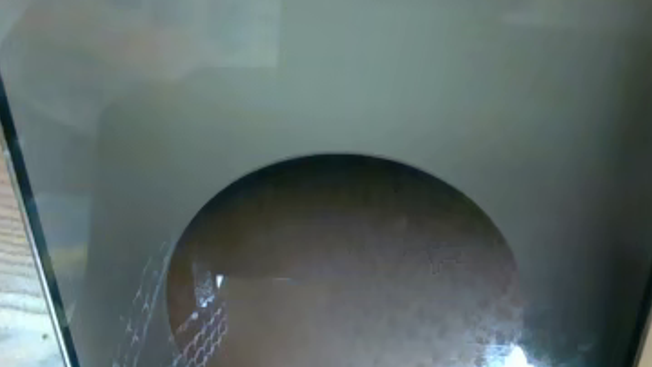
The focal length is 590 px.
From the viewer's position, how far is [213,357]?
0.081 m

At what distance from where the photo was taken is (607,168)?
0.227 ft

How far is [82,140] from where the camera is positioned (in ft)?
0.237

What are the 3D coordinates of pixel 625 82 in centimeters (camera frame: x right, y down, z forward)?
(3.4, -1.1, 6.5)

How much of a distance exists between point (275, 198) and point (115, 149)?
2.0cm

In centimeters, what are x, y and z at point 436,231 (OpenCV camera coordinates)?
(1.4, 0.6, 7.4)

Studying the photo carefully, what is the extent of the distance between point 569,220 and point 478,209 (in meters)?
0.011

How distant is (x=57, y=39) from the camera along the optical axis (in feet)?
0.224

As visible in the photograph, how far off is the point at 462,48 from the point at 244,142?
27 millimetres

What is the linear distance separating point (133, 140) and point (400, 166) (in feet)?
0.106

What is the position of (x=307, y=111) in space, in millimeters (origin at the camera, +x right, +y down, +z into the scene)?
(-2, -8, 70)

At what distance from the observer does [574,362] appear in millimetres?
78

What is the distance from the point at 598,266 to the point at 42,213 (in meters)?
0.071

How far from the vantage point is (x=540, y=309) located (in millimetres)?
76

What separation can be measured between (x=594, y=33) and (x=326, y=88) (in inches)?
1.19

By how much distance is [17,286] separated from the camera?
0.278 metres

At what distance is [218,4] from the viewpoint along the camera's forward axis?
0.067 m

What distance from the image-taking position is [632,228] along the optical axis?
0.071m
